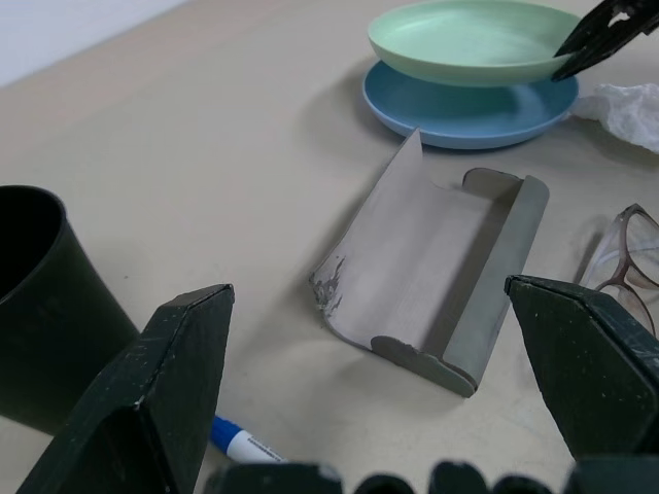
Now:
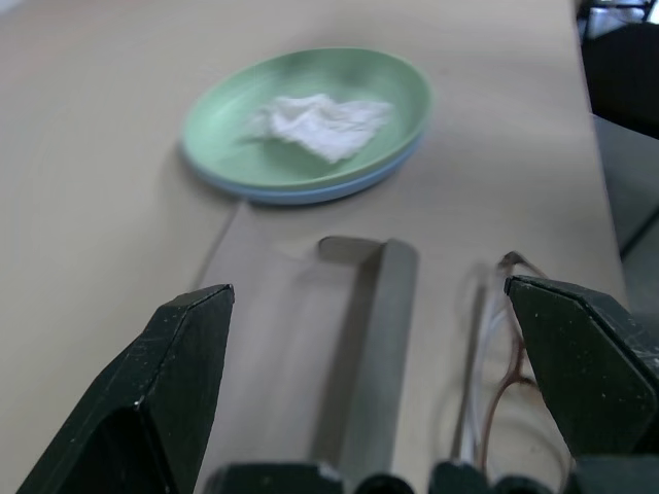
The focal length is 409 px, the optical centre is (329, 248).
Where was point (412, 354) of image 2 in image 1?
[529, 267]
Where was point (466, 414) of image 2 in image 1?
hidden
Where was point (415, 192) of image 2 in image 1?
[550, 157]
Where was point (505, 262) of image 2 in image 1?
[624, 213]
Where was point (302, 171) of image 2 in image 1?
[453, 127]
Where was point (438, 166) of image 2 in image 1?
[575, 140]
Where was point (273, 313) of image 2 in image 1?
[419, 220]
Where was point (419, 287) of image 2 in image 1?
[542, 224]
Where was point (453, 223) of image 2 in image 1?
[581, 185]
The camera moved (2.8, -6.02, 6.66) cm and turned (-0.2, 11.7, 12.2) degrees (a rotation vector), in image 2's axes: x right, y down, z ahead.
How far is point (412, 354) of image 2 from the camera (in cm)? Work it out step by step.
Match in image 1: (529, 267)
Lens distortion: small
With the camera's turn undone = (529, 267) rotated by (0.2, -11.7, -12.2) degrees = (434, 233)
Shift in y = 233 - 354 = -121 px
Pixels from centre = 233 - 248 = -15 px
Depth = (focal length * move down - pixels from centre * move ahead) / shift = (409 * (-6.02) - (-15) * 6.66) / (-121) = (-2462.18 - (-99.9)) / (-121) = -2362.28 / (-121) = 19.5 cm
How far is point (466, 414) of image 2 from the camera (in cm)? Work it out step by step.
Match in image 1: hidden, so can't triangulate
Depth by eye ≈ 17.1 cm
